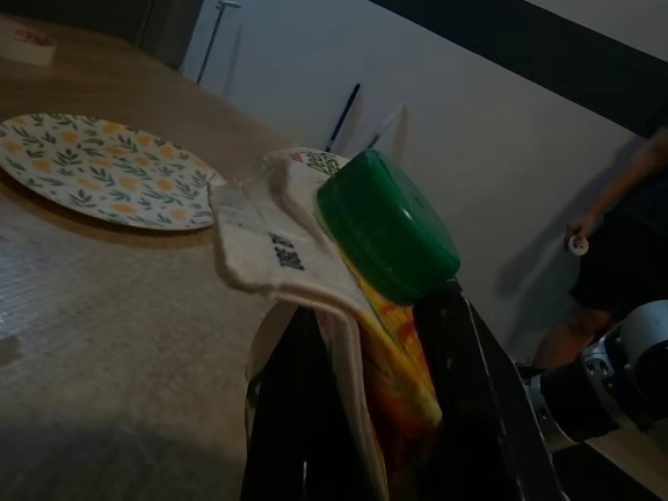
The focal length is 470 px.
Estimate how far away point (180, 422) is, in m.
0.205
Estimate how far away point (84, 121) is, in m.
0.410
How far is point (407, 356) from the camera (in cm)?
6.6
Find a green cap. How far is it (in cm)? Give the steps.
Position in the image: (383, 223)
Opposite edges: (342, 169), (432, 289)
Apparent size = sqrt((432 - 342)^2 + (289 - 169)^2) = 150 px
Real size ≈ 2.5 cm
Distance from the camera = focal length * real size / apparent size = 470 * 2.5 / 150 = 7.8 cm
